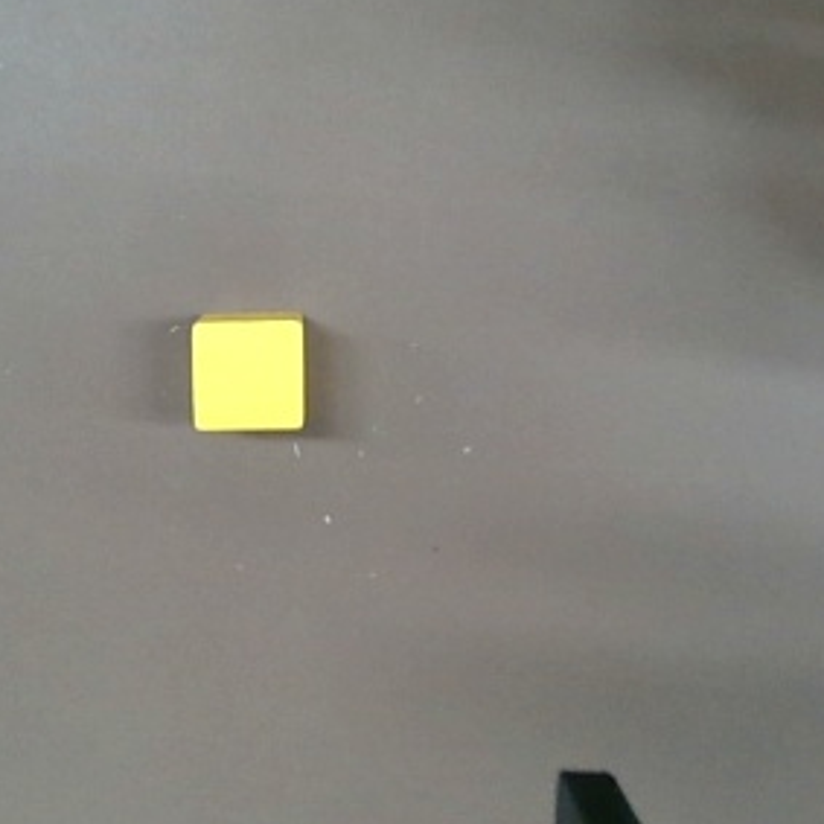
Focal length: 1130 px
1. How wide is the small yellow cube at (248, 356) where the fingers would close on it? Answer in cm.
5.0 cm
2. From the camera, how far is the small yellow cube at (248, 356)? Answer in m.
0.509 m
